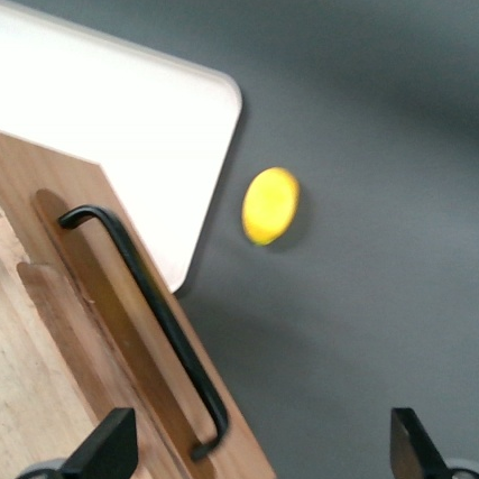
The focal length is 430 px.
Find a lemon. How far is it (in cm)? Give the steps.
Pixel: (270, 205)
Edge pixels: (251, 241), (287, 171)
Apparent span = √((287 − 251)² + (241 − 171)²) = 79 px
True span ≈ 8.5 cm
Distance from the camera = focal length × true span / apparent span = 430 × 8.5 / 79 = 46.3 cm
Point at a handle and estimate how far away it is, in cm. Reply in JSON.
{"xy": [169, 320], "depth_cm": 18.7}
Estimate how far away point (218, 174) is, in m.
0.503
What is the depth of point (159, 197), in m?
0.516
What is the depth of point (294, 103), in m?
0.486
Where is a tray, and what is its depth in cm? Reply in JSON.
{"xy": [90, 121], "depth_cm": 51.7}
